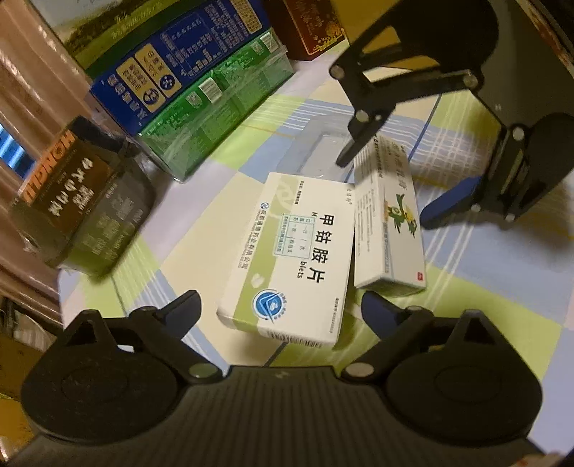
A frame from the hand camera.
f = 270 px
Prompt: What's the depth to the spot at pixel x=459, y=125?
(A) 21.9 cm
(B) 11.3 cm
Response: (A) 21.9 cm

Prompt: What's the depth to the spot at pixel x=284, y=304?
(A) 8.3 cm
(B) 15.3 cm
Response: (B) 15.3 cm

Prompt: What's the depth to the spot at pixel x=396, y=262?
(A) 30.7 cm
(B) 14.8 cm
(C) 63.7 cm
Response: (B) 14.8 cm

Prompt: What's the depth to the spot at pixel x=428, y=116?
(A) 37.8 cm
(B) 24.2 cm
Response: (B) 24.2 cm

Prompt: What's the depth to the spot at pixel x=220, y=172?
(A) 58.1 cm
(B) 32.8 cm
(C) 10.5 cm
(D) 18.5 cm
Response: (B) 32.8 cm

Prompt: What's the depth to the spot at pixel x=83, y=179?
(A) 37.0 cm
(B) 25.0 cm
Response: (B) 25.0 cm

